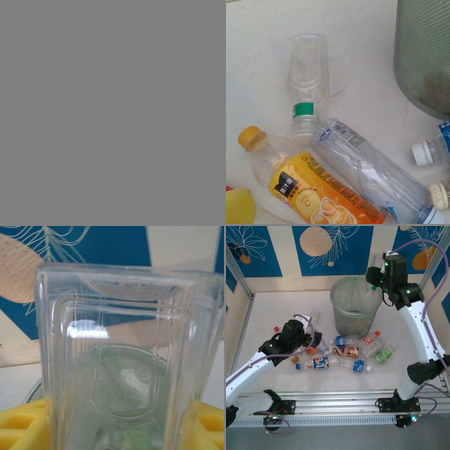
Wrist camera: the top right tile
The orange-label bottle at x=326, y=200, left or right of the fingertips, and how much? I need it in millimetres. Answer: About 46 millimetres to the left.
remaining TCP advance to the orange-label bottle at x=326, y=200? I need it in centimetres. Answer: Approx. 11.3 centimetres.
